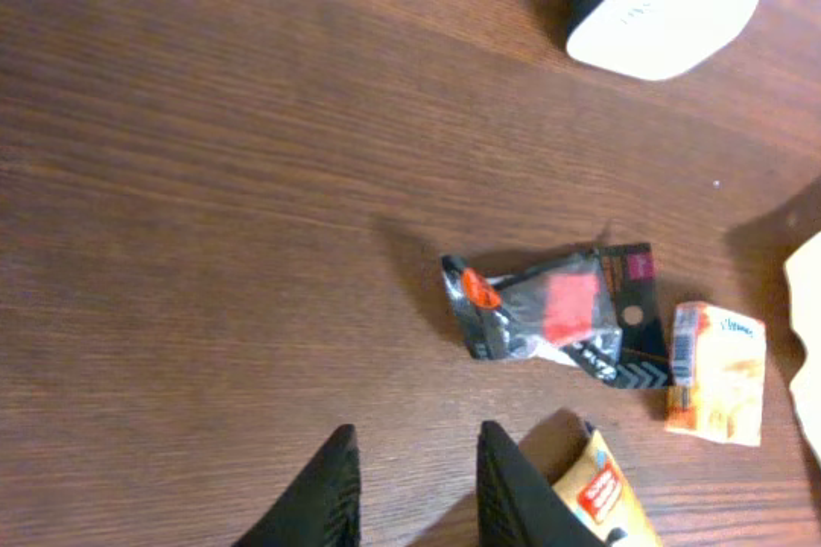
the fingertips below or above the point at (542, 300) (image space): Below.
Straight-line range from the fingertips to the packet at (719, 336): 24 cm.
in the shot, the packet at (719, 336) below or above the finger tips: Above.
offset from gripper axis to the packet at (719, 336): Right 16 cm, down 8 cm.
